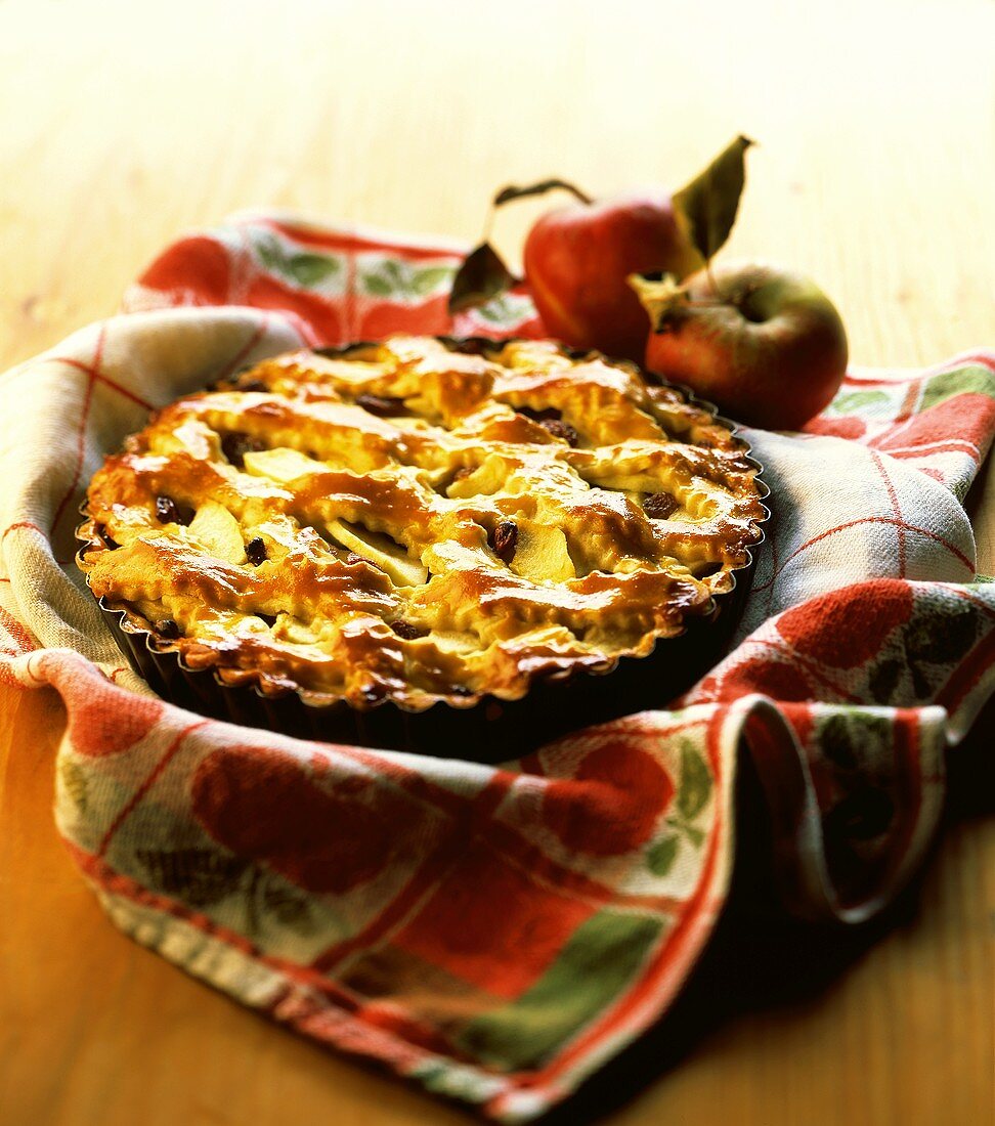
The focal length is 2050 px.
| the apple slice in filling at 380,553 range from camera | 27.8 in |
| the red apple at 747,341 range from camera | 30.9 in |
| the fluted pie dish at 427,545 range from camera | 27.8 in |
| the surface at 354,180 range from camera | 41.6 in |
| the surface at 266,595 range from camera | 26.7 in |
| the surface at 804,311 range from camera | 31.1 in |
